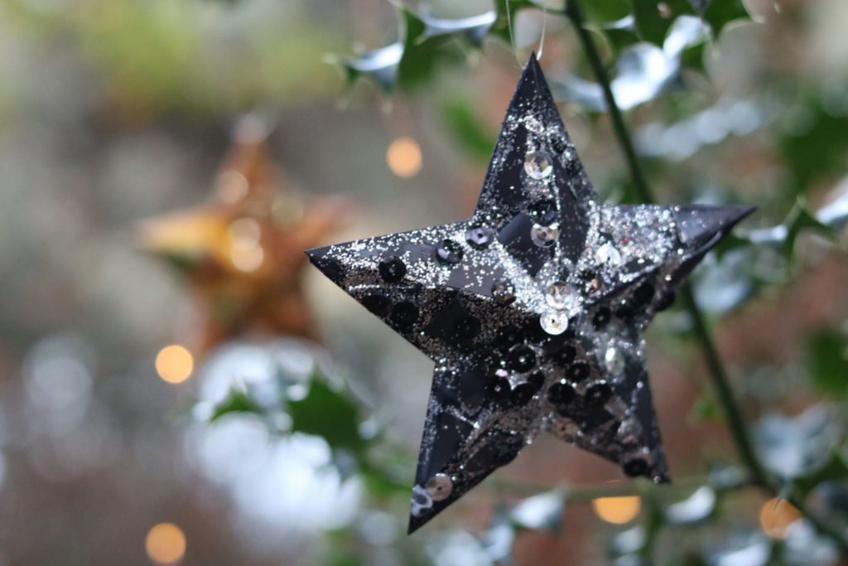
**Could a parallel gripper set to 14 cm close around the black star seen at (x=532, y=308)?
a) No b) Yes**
b

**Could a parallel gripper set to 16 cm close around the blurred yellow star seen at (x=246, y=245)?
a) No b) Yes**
b

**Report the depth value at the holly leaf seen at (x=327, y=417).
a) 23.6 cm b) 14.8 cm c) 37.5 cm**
c

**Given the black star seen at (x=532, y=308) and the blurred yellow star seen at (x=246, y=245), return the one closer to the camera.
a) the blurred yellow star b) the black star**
b

